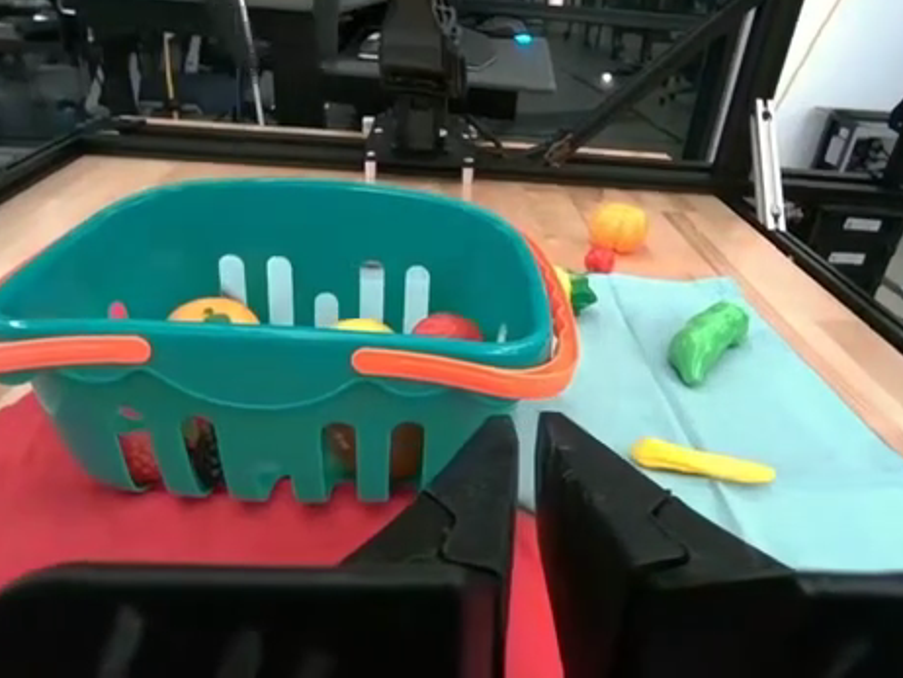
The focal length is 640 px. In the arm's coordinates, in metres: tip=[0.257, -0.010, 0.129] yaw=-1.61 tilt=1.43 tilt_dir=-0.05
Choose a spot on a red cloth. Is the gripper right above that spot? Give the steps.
Red cloth: at (22, 514)
Spot straight below the gripper: below the picture
Error right in the picture ~ -0.186 m
Error up in the picture ~ 0.107 m
Picture right, in the arm's axes = (cos(yaw), sin(yaw)) = (cos(-1.61), sin(-1.61)) = (-0.039, -0.999)
Picture up, in the arm's axes = (-sin(yaw), cos(yaw)) = (0.999, -0.039)
Move = error right * picture right + error up * picture up = -0.186 * (-0.039, -0.999) + 0.107 * (0.999, -0.039) = (0.114, 0.182) m
New position = tip + move = (0.257, -0.010) + (0.114, 0.182) = (0.371, 0.172) m
Distance to move = sqrt(0.114**2 + 0.182**2) = 0.215 m
Lined up (within 0.02 m)? 0.215 >= 0.02, so no
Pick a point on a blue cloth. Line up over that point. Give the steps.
Blue cloth: at (847, 514)
Spot straight below the gripper: below the picture
Error right in the picture ~ 0.184 m
Error up in the picture ~ 0.139 m
Picture right, in the arm's axes = (cos(yaw), sin(yaw)) = (cos(-1.61), sin(-1.61)) = (-0.039, -0.999)
Picture up, in the arm's axes = (-sin(yaw), cos(yaw)) = (0.999, -0.039)
Move = error right * picture right + error up * picture up = 0.184 * (-0.039, -0.999) + 0.139 * (0.999, -0.039) = (0.132, -0.189) m
New position = tip + move = (0.257, -0.010) + (0.132, -0.189) = (0.389, -0.199) m
Distance to move = sqrt(0.132**2 + (-0.189)**2) = 0.231 m
Lined up before moving (within 0.02 m)? 0.231 >= 0.02, so no
